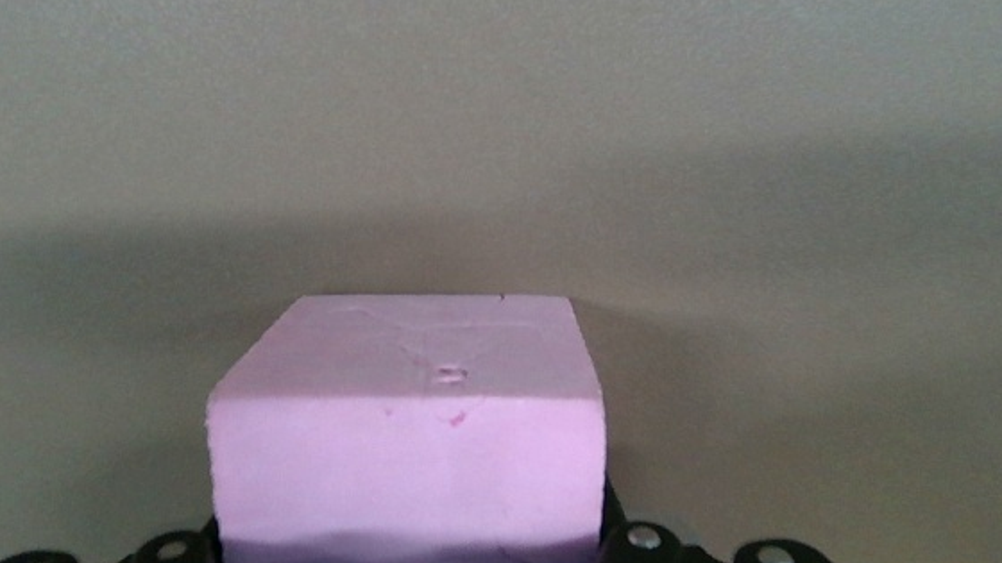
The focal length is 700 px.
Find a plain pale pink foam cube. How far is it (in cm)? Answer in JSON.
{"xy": [407, 444], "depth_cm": 10.8}
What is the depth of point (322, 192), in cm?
16.5
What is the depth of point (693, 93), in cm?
15.6
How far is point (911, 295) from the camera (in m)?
0.161
